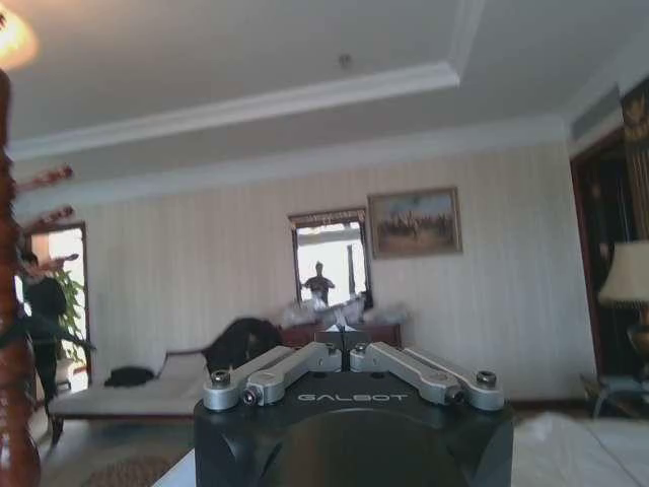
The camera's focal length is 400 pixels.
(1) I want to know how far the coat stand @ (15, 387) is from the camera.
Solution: 2.7 ft, roughly.
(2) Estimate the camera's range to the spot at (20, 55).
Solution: Looks like 7.1 ft.
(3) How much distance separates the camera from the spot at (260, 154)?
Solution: Looks like 12.7 ft.
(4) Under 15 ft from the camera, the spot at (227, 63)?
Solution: yes
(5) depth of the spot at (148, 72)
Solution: 8.1 ft.
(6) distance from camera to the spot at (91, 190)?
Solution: Roughly 14.6 ft from the viewpoint.
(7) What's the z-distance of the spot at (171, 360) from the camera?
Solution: Somewhere near 13.1 ft.
